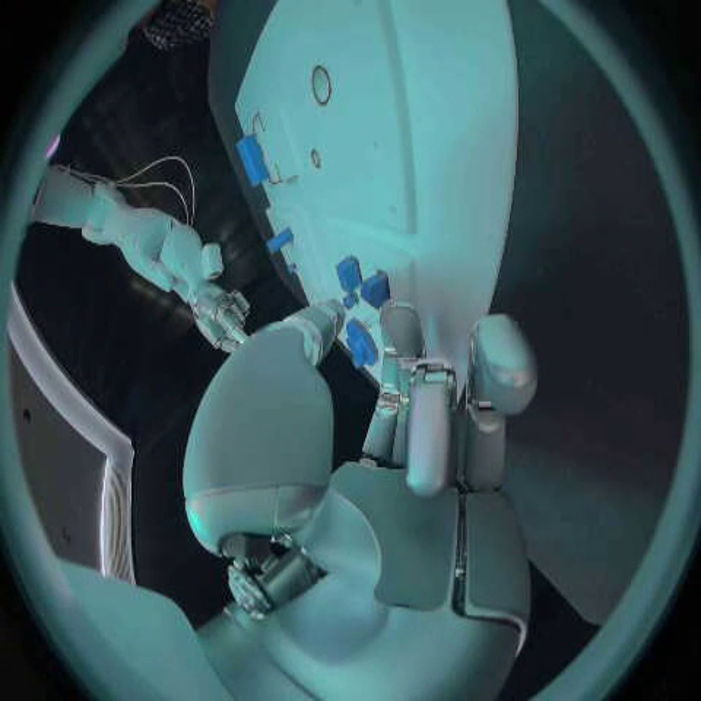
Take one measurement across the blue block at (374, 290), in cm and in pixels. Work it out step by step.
Actual size ≈ 2.3 cm
Edge pixels: (366, 300), (387, 278)
Apparent size = √((387 - 366)² + (300 - 278)²) = 30 px
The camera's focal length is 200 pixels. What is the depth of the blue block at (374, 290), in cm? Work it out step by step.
Distance from the camera = focal length × actual size / apparent size = 200 × 2.3 / 30 = 15.3 cm
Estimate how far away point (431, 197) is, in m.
0.09
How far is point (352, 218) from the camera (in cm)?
14.7
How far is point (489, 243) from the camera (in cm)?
8.1
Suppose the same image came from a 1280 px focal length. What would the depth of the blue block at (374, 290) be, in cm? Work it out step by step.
Distance from the camera = focal length × actual size / apparent size = 1280 × 2.3 / 30 = 98.1 cm
